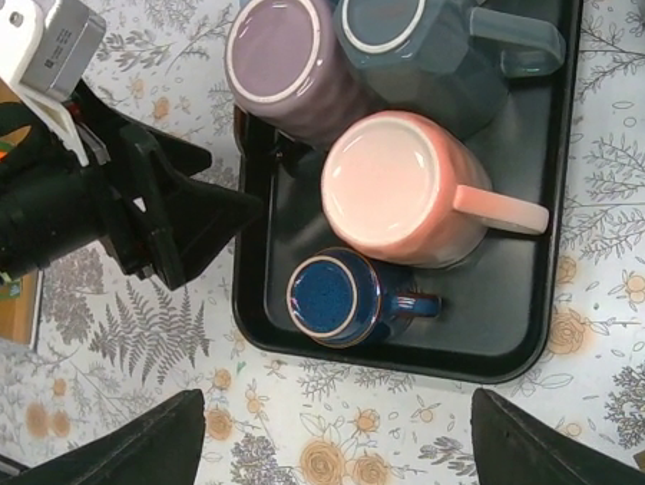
Determine whether the pink mug at x=409, y=198 is narrower than 60 mm. Reply YES or NO.
Answer: NO
what is distance of the pink mug at x=409, y=198 to the camera
In millimeters, please.
Answer: 306
For this image, determine the depth of the small dark blue mug at x=349, y=299. In millimeters, please.
Answer: 337
